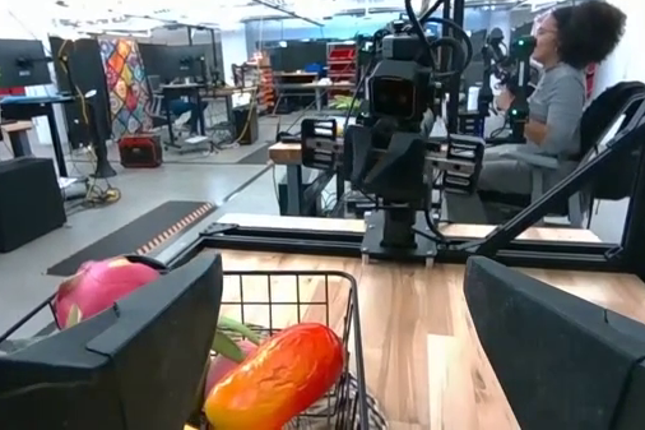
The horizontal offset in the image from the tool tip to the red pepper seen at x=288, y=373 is 1.2 inches left.
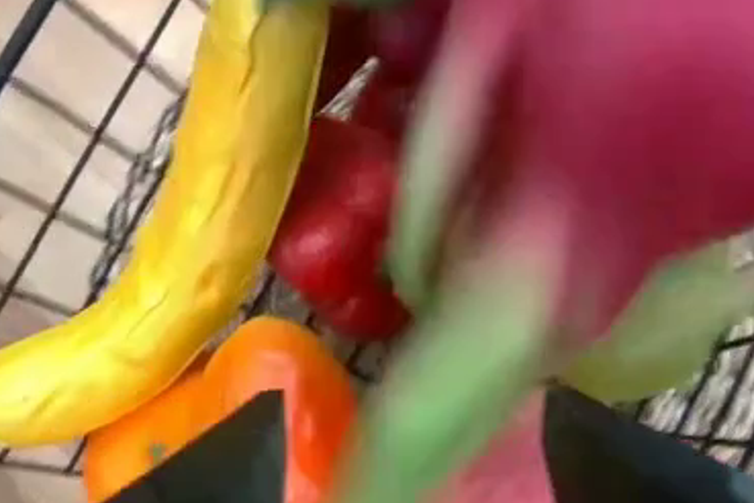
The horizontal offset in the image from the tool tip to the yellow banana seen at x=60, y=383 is 3.9 inches left.
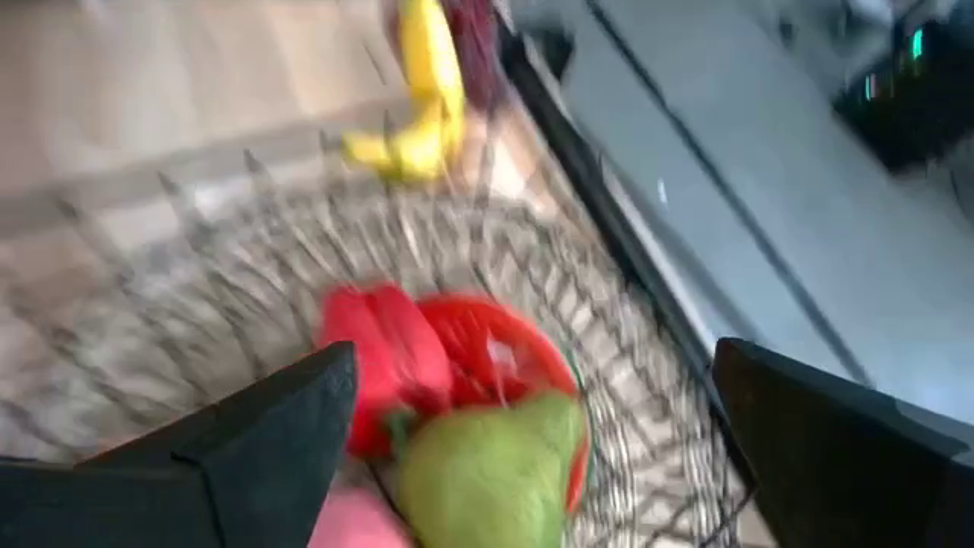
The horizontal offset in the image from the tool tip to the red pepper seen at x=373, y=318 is 2.7 inches left.
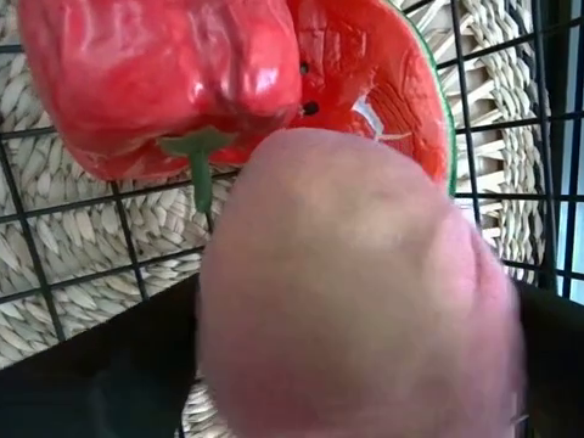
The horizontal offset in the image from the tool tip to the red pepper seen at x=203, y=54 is 1.3 inches left.
